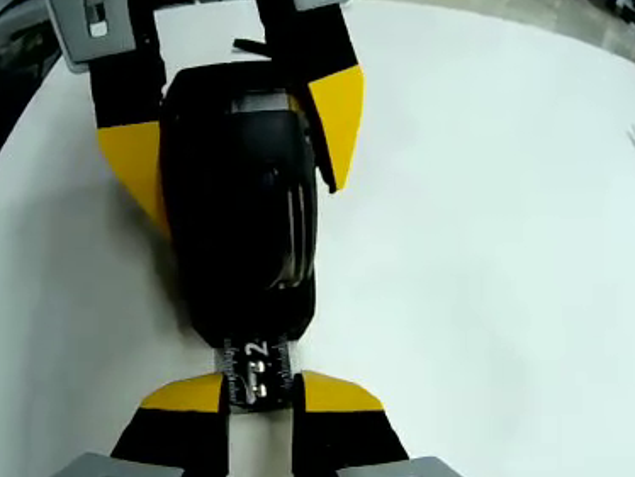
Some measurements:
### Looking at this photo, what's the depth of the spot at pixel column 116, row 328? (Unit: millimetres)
130 mm.

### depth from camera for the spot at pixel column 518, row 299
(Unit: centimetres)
15.3 cm.

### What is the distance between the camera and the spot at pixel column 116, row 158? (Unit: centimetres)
10.6 cm.

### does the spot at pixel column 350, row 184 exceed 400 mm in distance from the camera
No.

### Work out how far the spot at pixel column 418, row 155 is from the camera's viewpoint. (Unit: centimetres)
19.7 cm.

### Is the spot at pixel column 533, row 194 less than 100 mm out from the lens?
No.

